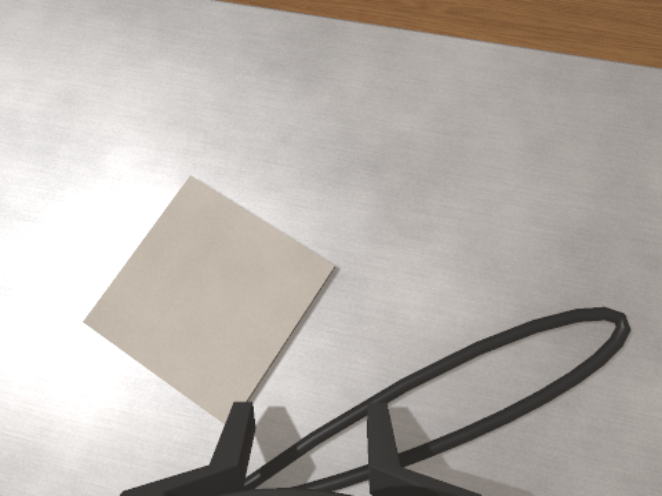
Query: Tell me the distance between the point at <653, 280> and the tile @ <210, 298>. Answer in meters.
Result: 0.148 m
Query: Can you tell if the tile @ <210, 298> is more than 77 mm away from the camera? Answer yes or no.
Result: yes
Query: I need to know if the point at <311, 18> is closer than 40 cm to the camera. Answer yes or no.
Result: yes
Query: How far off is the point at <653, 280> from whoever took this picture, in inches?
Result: 6.3 in
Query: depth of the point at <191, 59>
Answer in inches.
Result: 7.5 in
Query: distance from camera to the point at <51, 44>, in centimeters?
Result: 19.8 cm
